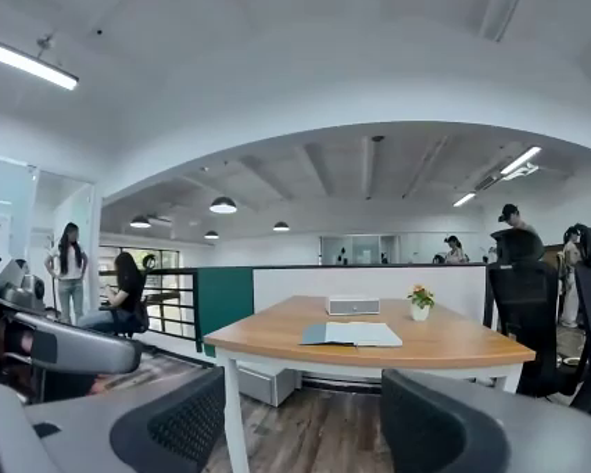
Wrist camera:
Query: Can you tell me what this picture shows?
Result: It shows an office with a wooden-topped table in the middle, dark chairs around the room and a few people in the background.
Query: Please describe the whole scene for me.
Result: This is a wide, curved view of a bright office with white walls and a wood-look floor. A table in the centre holds an open folder or booklet, a small box-shaped object and a little potted plant with orange flowers. People are standing or sitting on both sides of the room, and dark office chairs are placed around it.
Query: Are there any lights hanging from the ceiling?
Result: Yes, several dome-shaped lamps hang from the ceiling.
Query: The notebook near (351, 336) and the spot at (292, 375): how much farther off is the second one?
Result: It's 0.81 metres deeper.
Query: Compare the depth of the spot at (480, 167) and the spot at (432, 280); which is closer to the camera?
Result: Should be the spot at (432, 280).
